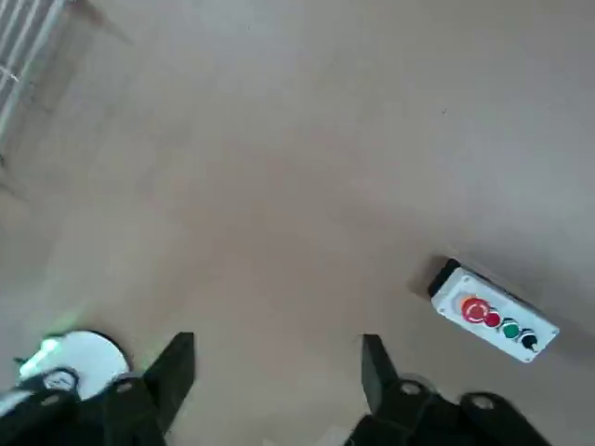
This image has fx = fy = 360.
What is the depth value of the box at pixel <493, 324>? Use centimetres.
51.7

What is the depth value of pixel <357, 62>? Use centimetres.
50.4

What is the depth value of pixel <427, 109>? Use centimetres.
51.2

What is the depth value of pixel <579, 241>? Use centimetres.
54.7

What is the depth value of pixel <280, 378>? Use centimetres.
66.8

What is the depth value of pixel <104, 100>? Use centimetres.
55.1

